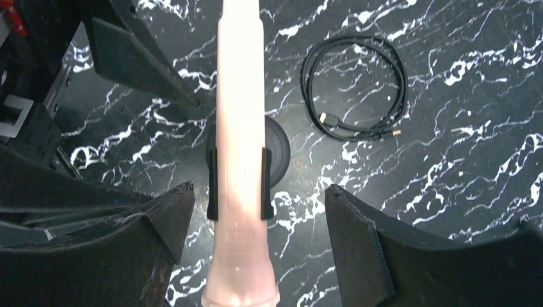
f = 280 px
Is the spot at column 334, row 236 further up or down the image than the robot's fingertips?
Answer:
down
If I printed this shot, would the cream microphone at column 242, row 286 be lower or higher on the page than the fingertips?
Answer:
lower
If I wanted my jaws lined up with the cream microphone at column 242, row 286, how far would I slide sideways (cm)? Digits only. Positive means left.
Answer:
+1.0
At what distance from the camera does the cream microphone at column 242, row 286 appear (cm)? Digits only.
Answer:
16.4
